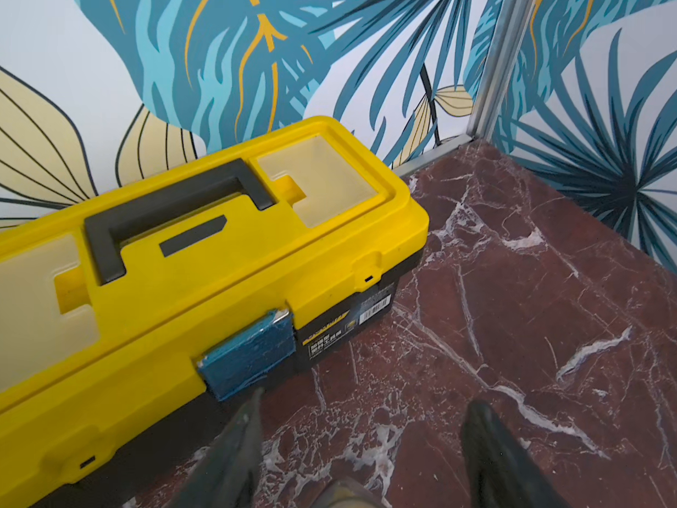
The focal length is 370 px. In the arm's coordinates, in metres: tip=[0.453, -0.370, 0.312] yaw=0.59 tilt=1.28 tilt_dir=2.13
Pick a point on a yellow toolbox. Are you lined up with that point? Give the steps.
Yellow toolbox: pixel (215, 271)
Where the gripper would land if lowered straight down: below the picture
Error right in the picture ≈ -0.093 m
Error up in the picture ≈ 0.122 m
Picture right, in the arm's axes = (cos(yaw), sin(yaw)) = (cos(0.59), sin(0.59)) = (0.831, 0.556)
Picture up, in the arm's axes = (-sin(yaw), cos(yaw)) = (-0.556, 0.831)
Move = error right × picture right + error up × picture up = -0.093 × (0.831, 0.556) + 0.122 × (-0.556, 0.831) = (-0.145, 0.050) m
Goal = tip + move = (0.453, -0.370) + (-0.145, 0.050) = (0.308, -0.320) m
Distance to move = √((-0.145)² + 0.050²) = 0.153 m
Lined up (within 0.02 m)? 0.153 ≥ 0.02, so no
